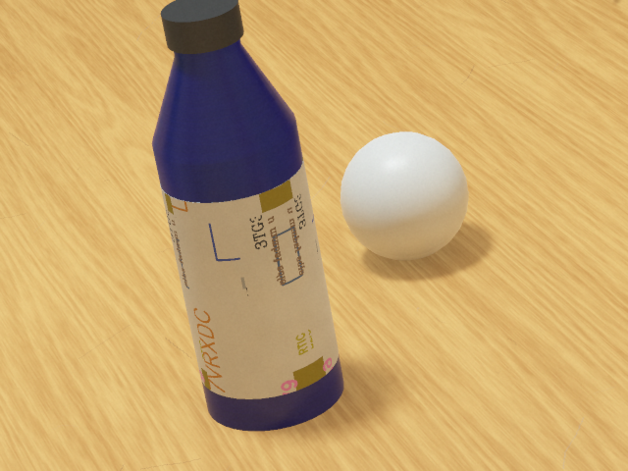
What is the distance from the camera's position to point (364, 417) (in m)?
1.003

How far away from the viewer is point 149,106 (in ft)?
4.373

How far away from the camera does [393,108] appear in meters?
1.277

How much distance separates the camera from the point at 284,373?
0.996m

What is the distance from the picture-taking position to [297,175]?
976mm

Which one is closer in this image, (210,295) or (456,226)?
(210,295)

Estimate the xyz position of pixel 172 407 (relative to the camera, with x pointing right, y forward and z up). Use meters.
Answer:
(-0.058, 1.036, -0.071)

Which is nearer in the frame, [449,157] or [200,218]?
[200,218]

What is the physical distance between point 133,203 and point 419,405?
269 millimetres

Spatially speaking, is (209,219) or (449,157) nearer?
(209,219)

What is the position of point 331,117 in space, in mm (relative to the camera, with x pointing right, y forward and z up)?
(9, 1280, 60)

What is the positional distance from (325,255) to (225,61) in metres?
0.203

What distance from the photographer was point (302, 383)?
1001mm

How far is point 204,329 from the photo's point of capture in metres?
0.995

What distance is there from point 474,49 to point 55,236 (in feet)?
0.860

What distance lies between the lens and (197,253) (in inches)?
38.47

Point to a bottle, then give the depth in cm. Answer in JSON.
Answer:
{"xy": [242, 228], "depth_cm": 96.7}

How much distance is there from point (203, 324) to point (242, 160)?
76 millimetres
